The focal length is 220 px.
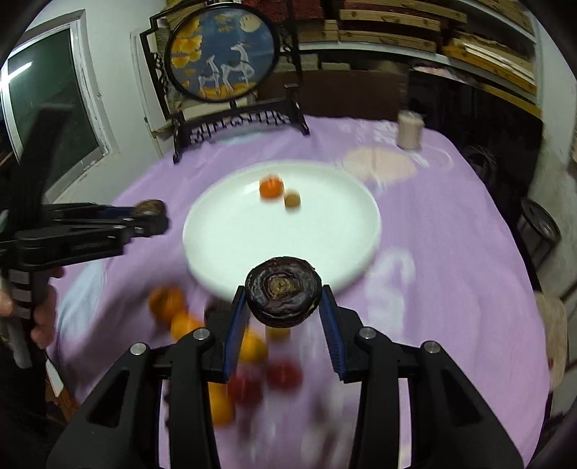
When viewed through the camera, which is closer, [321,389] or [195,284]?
[321,389]

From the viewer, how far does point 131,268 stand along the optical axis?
277 mm

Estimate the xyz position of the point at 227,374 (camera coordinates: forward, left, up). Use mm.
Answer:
(61, 19, -45)

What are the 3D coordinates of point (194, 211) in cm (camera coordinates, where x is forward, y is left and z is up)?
(30.2, 13.2, 3.6)

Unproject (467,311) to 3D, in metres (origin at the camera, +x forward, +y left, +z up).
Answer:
(0.174, -0.200, -0.083)

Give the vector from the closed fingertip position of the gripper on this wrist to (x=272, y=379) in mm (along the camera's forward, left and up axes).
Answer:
(22, 12, -79)

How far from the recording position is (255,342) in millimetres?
168

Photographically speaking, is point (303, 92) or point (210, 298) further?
point (303, 92)

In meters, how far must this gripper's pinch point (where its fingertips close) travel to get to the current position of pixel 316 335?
0.093

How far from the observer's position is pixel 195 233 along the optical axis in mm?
283

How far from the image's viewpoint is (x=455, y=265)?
216 millimetres

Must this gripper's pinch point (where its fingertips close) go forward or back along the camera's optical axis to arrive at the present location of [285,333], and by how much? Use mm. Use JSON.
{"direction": "forward", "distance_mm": 70}

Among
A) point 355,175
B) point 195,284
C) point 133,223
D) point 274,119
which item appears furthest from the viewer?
point 274,119

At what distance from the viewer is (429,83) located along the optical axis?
73.1cm

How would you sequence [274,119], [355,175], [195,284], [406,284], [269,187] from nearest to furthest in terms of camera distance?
[406,284] → [195,284] → [269,187] → [355,175] → [274,119]

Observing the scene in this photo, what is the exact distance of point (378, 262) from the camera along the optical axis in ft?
0.800

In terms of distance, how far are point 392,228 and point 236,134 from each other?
52.8 cm

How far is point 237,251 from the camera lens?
276 millimetres

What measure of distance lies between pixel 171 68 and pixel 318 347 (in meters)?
0.677

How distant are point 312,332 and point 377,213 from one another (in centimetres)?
15.9

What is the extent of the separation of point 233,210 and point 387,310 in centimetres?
25.6

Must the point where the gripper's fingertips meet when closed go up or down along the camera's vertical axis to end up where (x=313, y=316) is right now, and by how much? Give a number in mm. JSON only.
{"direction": "down", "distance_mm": 44}

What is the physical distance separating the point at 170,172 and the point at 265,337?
19.50 inches

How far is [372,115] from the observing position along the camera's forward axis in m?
1.014

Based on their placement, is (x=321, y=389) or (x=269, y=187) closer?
(x=321, y=389)

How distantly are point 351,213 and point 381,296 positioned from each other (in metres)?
0.123

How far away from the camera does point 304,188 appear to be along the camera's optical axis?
35.0 cm
